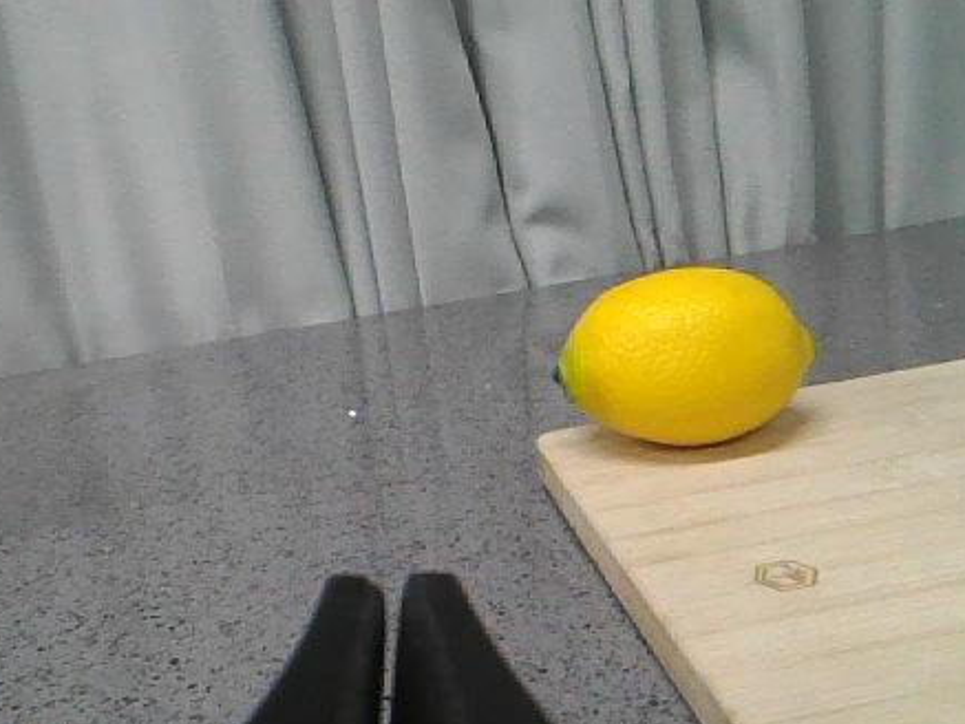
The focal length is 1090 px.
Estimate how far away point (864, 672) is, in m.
0.262
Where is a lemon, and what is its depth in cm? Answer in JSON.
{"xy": [692, 354], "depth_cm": 37.5}
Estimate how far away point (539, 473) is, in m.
0.429
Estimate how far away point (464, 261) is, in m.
0.745
